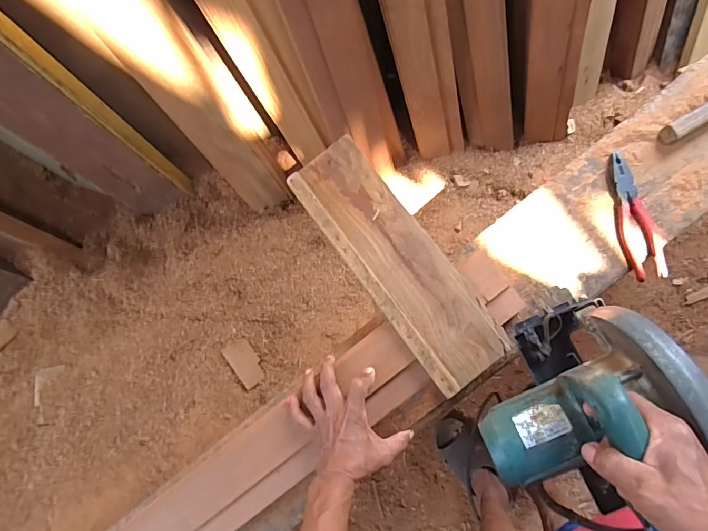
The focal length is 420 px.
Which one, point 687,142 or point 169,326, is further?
point 169,326

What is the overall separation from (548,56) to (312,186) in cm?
53.1

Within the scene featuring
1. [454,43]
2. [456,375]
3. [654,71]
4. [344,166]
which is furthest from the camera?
[654,71]

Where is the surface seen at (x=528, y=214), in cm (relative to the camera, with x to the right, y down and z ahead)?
(27.1, -7.9, 62.8)

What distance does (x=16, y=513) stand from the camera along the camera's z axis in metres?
0.778

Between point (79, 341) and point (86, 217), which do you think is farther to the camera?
point (86, 217)

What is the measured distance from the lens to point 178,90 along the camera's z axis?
0.705m

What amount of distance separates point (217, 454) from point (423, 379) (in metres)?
0.318

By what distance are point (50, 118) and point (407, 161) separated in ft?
2.177

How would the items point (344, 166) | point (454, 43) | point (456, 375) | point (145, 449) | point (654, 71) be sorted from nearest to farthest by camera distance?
point (456, 375)
point (344, 166)
point (454, 43)
point (145, 449)
point (654, 71)

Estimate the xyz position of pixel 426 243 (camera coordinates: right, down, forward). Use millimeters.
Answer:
(106, -32, 594)

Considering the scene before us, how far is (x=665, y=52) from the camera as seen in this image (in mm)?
974

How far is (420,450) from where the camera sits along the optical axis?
1178mm

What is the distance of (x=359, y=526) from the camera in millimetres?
1195

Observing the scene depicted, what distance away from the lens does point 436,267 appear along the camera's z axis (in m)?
0.587

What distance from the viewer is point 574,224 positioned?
604mm

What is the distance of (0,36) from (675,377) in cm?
90.5

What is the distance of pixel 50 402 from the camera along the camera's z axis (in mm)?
853

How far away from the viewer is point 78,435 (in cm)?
83.3

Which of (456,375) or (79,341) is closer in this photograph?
(456,375)

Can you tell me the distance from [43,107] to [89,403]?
52.9cm

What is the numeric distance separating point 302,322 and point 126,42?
1.832ft

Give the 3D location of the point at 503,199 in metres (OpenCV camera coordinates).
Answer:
(0.353, -0.155, 0.960)
